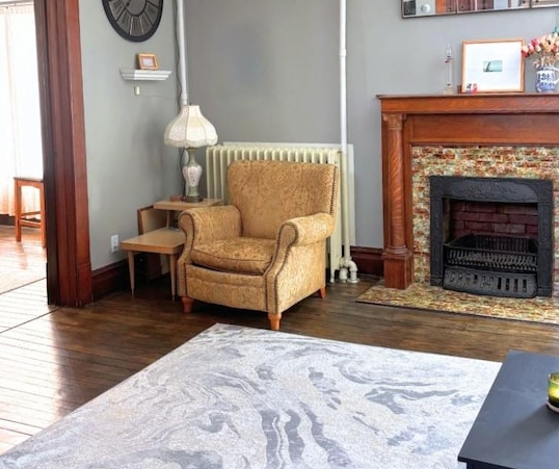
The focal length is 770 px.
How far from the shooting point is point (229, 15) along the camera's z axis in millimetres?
5594

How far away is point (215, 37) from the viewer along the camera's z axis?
567cm

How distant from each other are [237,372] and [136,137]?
2.31 meters

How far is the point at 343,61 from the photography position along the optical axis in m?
5.19

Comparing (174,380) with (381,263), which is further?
(381,263)

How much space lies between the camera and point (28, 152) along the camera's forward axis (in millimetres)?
7295

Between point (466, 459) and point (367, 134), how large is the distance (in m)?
3.42

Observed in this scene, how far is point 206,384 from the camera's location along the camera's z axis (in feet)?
11.7

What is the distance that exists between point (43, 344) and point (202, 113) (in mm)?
2274

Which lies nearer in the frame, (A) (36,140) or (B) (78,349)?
(B) (78,349)

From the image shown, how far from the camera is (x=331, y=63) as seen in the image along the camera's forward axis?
531 cm

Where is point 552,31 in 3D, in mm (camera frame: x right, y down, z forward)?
(1646, -1223, 4586)

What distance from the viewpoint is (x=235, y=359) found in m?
3.87

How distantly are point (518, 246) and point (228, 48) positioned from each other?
8.23 ft

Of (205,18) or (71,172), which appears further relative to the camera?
(205,18)

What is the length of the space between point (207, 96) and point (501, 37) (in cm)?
220

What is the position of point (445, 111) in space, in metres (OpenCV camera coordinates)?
(1.03, -0.76, 4.76)

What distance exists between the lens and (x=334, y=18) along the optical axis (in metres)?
5.24

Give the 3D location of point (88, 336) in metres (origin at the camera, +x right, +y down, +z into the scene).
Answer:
(-1.06, 0.57, 4.33)

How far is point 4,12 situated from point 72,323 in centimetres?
386

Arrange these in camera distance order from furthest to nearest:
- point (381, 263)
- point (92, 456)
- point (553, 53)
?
1. point (381, 263)
2. point (553, 53)
3. point (92, 456)

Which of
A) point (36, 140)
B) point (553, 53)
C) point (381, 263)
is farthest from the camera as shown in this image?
point (36, 140)

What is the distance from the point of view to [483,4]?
15.6 ft
